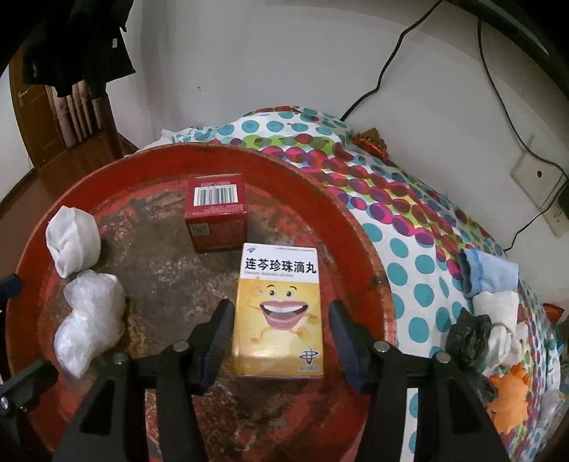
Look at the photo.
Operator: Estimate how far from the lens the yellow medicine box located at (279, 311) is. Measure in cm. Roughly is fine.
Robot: It's 12 cm away.
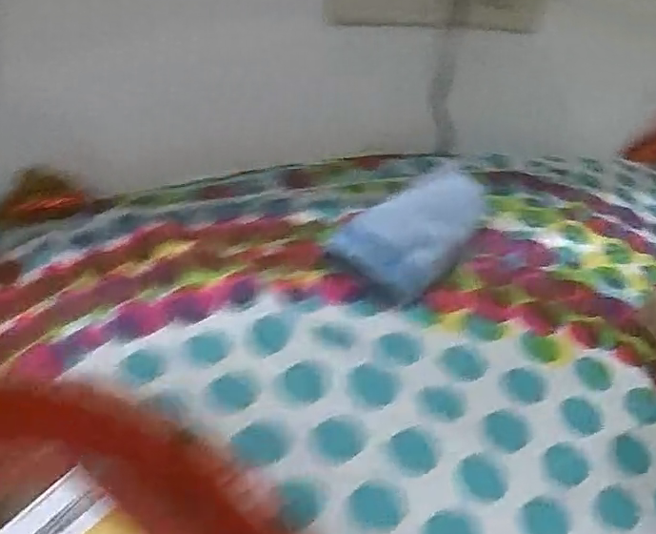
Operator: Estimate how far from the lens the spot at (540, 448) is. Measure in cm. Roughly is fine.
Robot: It's 26 cm away.
